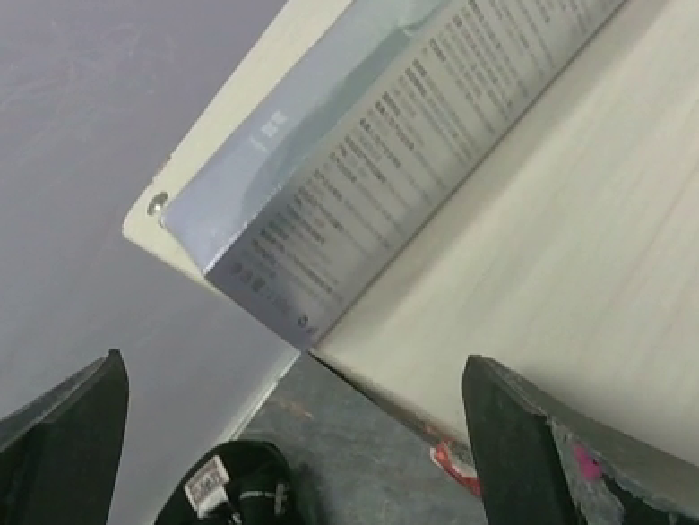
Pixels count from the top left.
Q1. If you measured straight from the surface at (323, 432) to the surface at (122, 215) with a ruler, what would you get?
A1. 276 mm

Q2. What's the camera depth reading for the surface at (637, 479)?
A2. 85 mm

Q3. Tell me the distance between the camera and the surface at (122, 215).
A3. 647 mm

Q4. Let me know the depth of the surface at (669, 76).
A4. 176 mm

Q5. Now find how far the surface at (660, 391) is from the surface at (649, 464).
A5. 49 mm

